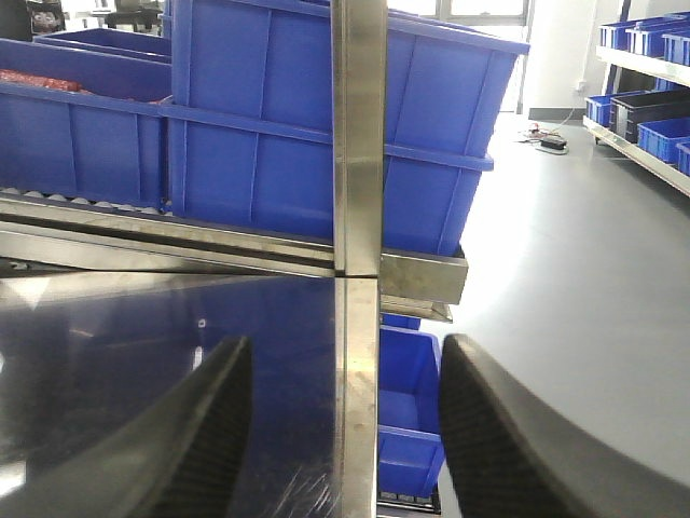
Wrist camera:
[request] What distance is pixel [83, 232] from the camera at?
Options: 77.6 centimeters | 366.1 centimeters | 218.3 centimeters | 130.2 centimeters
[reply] 77.6 centimeters
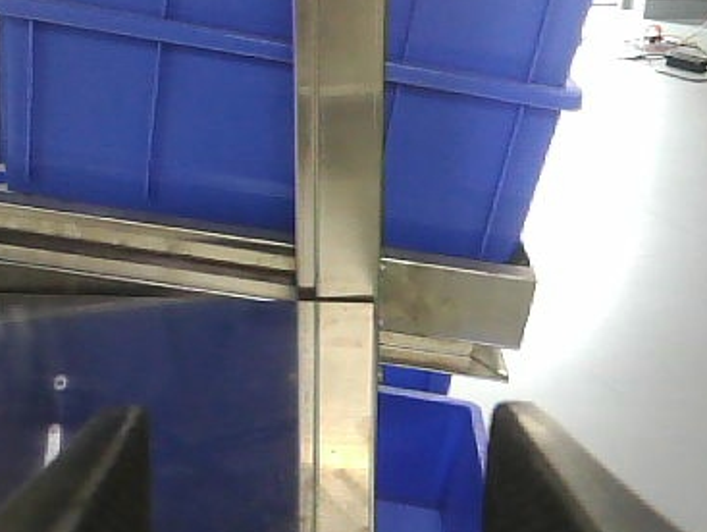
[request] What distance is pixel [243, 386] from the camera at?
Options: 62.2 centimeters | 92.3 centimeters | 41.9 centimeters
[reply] 62.2 centimeters
